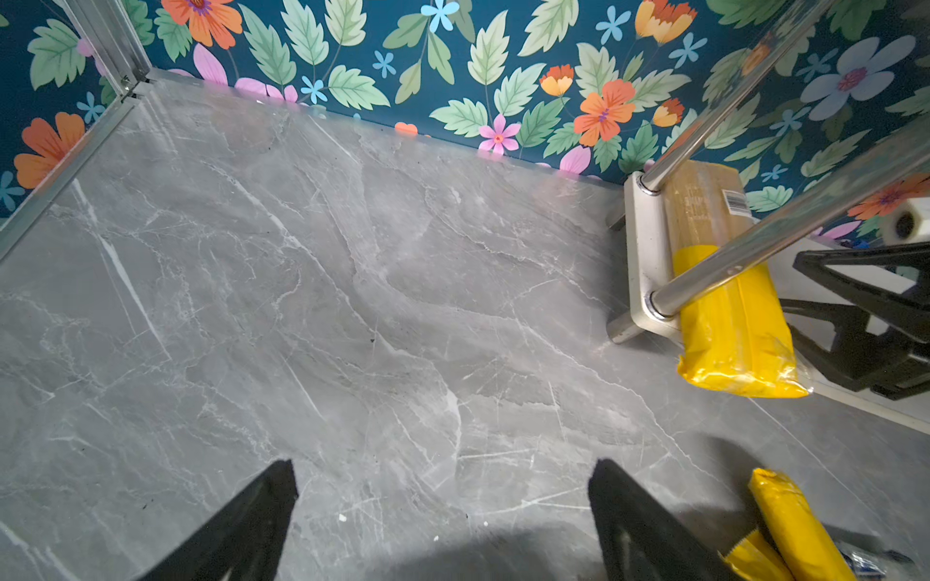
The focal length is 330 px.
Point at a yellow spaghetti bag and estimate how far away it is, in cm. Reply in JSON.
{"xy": [812, 555], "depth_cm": 24.8}
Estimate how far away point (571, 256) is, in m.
0.40
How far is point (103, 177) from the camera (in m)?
0.31
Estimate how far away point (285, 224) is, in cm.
33.3
